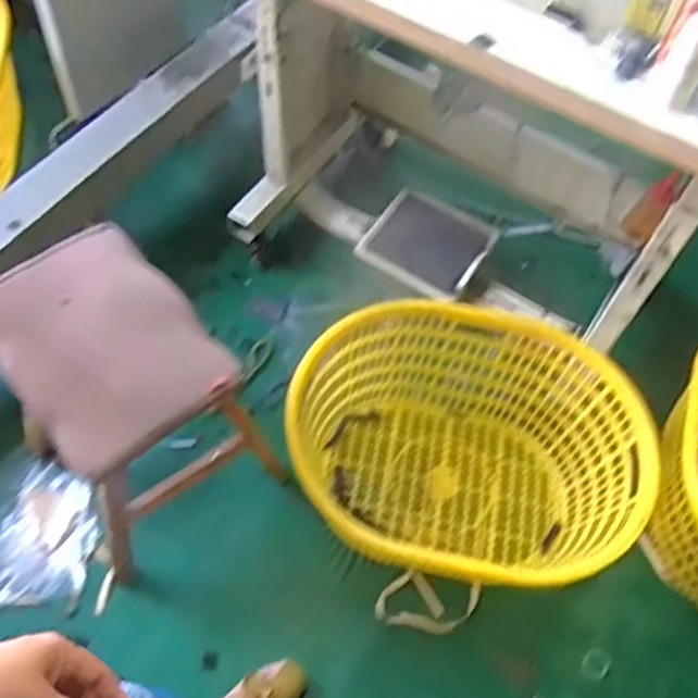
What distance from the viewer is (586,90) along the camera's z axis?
0.784m

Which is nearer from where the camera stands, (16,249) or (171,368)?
(171,368)

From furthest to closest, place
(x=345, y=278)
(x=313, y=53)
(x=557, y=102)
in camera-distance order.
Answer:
(x=345, y=278), (x=313, y=53), (x=557, y=102)

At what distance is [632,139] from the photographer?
2.557ft

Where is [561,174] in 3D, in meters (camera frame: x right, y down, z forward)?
(0.388, -0.319, 1.297)

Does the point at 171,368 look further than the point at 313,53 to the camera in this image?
No

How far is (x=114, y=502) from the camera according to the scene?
3.684 feet

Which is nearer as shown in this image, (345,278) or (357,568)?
(357,568)

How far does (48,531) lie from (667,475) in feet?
3.605

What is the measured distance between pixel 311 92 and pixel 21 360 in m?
0.737

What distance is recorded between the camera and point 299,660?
1.242m

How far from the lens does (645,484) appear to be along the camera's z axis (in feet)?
3.750

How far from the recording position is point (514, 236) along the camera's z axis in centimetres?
157.2

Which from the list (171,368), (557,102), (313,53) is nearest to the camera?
(557,102)

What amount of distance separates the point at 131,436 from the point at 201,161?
0.815 m

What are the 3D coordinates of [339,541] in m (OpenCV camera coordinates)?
(-0.017, 0.362, 1.333)

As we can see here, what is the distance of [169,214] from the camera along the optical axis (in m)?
1.557

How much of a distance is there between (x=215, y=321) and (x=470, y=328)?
55.8cm

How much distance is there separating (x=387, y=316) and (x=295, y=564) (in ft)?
1.618

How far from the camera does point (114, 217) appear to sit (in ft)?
4.553

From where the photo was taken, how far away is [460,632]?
50.79 inches

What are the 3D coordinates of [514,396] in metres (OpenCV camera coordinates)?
(0.323, 0.092, 1.384)

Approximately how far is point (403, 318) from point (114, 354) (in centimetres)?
52.3
